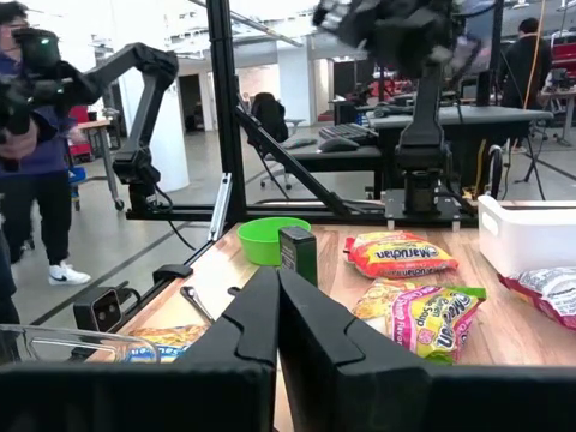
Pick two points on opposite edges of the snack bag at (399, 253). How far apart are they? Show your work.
Actual span ≈ 13.3 cm
Endpoints: (347, 255), (445, 252)
Apparent span = √((445 − 347)² + (255 − 252)²) = 98 px
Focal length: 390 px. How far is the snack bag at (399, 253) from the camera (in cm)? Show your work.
Depth = focal length × actual span / apparent span = 390 × 13.3 / 98 = 52.9 cm
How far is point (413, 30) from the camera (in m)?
0.395
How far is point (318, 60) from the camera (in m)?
4.225
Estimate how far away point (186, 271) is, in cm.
60.3
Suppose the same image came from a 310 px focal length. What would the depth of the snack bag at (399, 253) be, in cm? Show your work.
Depth = focal length × actual span / apparent span = 310 × 13.3 / 98 = 42.1 cm
